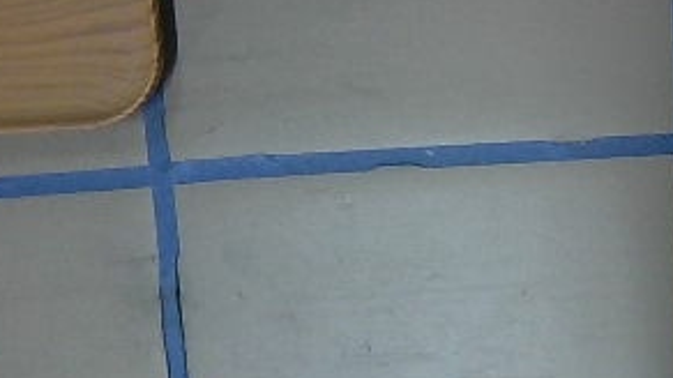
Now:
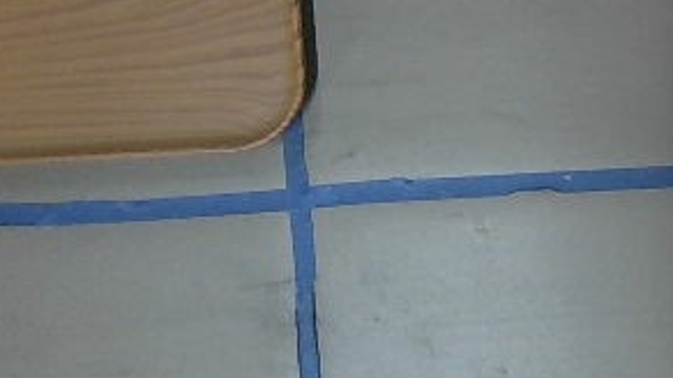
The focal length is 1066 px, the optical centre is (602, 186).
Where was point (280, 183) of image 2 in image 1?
[141, 159]
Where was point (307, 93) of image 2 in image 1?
[165, 69]
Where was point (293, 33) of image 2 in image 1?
[148, 8]
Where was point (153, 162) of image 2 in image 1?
[14, 139]
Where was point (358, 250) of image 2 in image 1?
[221, 226]
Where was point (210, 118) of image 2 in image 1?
[70, 95]
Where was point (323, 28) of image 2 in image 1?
[182, 4]
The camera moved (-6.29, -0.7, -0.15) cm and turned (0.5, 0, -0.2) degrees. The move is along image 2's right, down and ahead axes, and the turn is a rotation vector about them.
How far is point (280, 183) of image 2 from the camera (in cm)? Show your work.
Match in image 1: (141, 159)
Lens distortion: small
Corrected for the turn = (141, 159) rotated by (-0.5, 0, 0.2) degrees = (141, 167)
Disparity in x = 141 − 280 = -139 px
Pixels from centre = 141 − 602 = -461 px
Depth = (focal length × move right − pixels from centre × move ahead) ÷ disparity = (1066 × (-6.29) − (-461) × (-0.15)) ÷ (-139) = (-6705.14 − 69.15) ÷ (-139) = -6774.29 ÷ (-139) = 48.7 cm
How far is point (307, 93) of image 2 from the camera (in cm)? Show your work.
Match in image 1: (165, 69)
Lens distortion: small
Corrected for the turn = (165, 69) rotated by (-0.5, 0, 0.2) degrees = (166, 77)
Disparity in x = 166 − 307 = -141 px
Pixels from centre = 166 − 602 = -436 px
Depth = (focal length × move right − pixels from centre × move ahead) ÷ disparity = (1066 × (-6.29) − (-436) × (-0.15)) ÷ (-141) = (-6705.14 − 65.4) ÷ (-141) = -6770.54 ÷ (-141) = 48.0 cm
